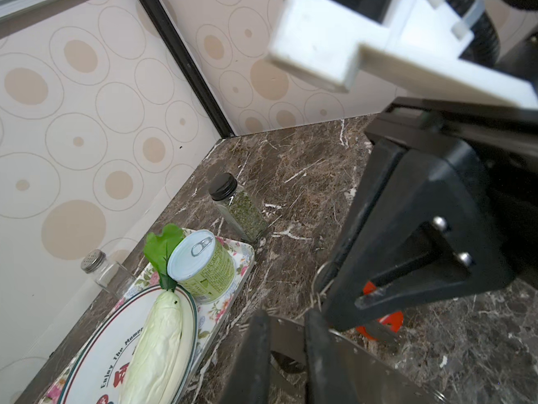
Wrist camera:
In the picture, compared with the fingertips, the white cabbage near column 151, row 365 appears lower.
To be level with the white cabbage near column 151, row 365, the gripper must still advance 4.5 inches.
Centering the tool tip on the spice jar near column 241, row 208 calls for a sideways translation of 2.6 inches to the left.
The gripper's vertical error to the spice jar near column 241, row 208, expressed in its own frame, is 5.8 inches down.
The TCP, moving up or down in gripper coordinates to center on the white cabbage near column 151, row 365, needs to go 9.0 inches down.
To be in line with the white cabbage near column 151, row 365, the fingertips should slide 5.8 inches to the left.
